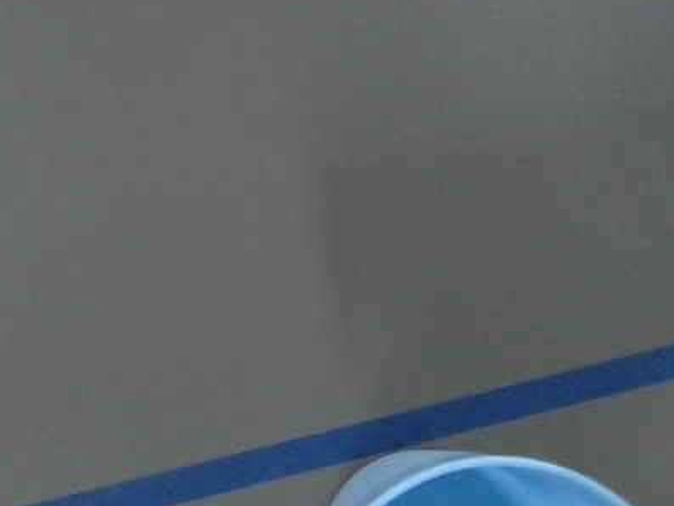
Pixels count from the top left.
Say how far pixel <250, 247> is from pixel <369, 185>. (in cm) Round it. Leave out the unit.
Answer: 4
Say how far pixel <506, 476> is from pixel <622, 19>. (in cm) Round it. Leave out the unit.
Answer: 15
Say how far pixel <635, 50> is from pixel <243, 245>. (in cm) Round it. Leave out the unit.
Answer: 14
